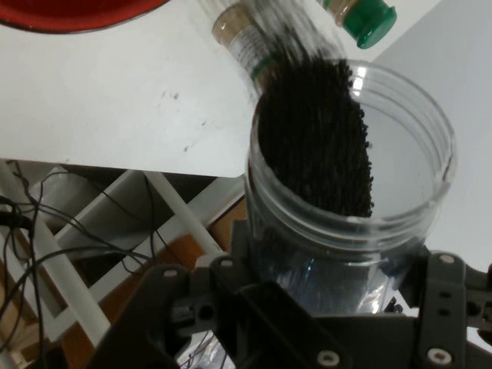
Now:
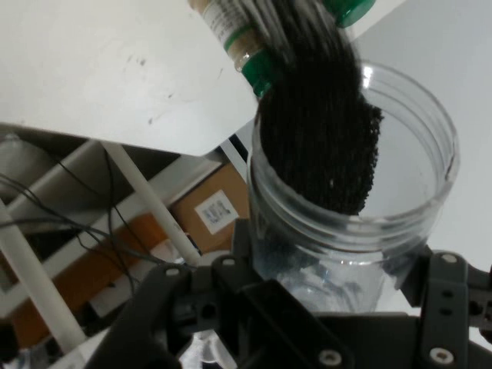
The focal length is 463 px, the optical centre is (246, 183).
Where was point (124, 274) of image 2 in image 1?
hidden
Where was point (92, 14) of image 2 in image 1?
[127, 57]
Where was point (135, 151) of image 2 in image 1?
[173, 177]
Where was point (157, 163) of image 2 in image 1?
[194, 187]
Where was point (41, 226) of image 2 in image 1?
[88, 252]
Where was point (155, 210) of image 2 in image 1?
[194, 231]
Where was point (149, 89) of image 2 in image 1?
[183, 120]
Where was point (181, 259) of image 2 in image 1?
hidden
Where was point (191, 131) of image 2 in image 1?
[224, 155]
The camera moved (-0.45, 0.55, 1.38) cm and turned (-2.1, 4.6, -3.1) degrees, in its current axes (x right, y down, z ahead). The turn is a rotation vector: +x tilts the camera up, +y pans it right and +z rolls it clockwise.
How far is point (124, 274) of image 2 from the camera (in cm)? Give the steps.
Match in image 1: hidden, so can't triangulate
Depth by eye ≈ 133.8 cm
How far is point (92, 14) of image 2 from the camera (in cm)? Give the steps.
Match in image 1: (127, 57)
Lens distortion: small
Without the rotation = (127, 57) rotated by (2.1, -4.6, 3.1) degrees = (93, 28)
Shift in y = 28 − 14 = 14 px
Pixels from centre = 28 − 183 = -155 px
Depth = (focal length × move down − pixels from centre × move ahead) / shift = (463 × 0.55 − (-155) × 1.38) / 14 = (254.65 − (-213.9)) / 14 = 468.55 / 14 = 33.5 cm
